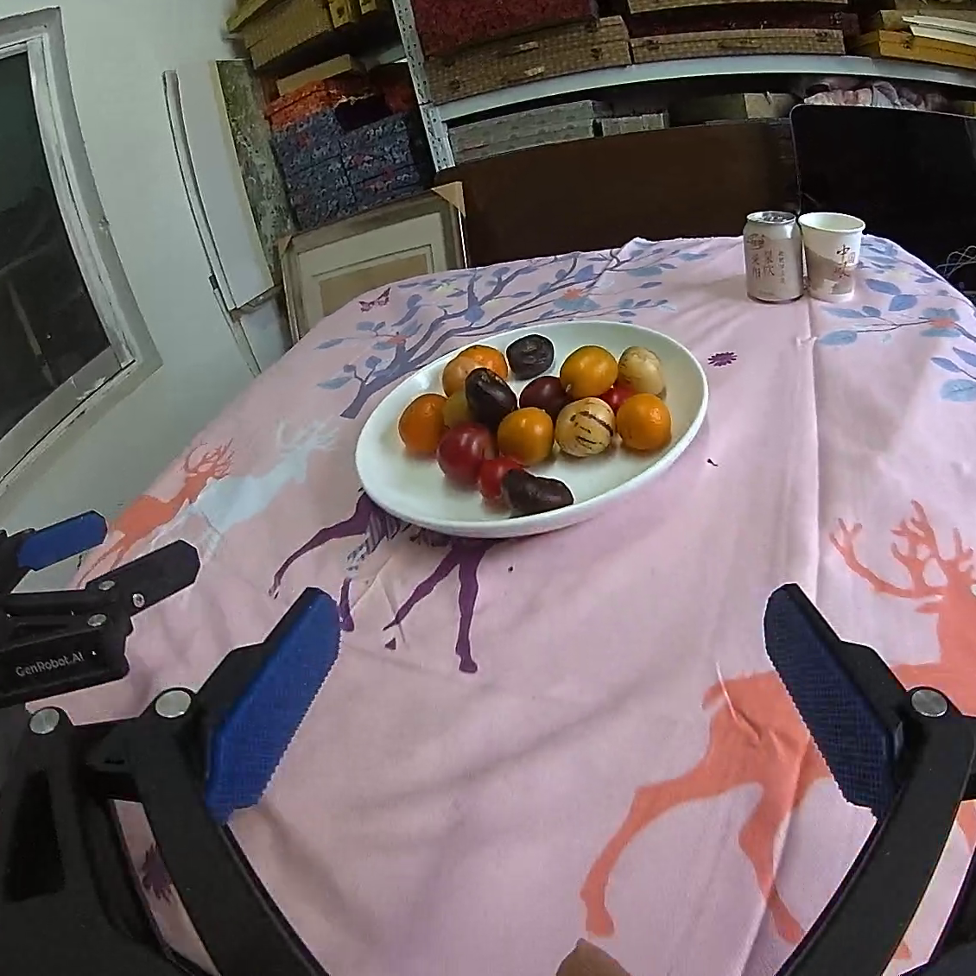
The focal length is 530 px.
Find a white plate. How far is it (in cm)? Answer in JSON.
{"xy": [409, 486], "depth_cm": 36.4}
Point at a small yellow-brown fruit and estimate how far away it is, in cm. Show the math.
Position in the image: (586, 420)
Edges: (555, 427), (614, 427)
Size in the image = 614 − 555 = 59 px
Real size ≈ 3.8 cm
Depth = focal length × real size ÷ size in the image = 530 × 3.8 ÷ 59 = 34.1 cm
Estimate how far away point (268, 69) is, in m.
1.25
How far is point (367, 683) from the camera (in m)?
0.25
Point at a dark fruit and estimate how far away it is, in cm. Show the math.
Position in the image: (529, 494)
Edges: (503, 491), (570, 491)
Size in the image = 570 − 503 = 67 px
Real size ≈ 3.7 cm
Depth = focal length × real size ÷ size in the image = 530 × 3.7 ÷ 67 = 29.3 cm
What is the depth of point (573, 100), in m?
1.19
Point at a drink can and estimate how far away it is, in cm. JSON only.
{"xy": [774, 233], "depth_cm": 48.1}
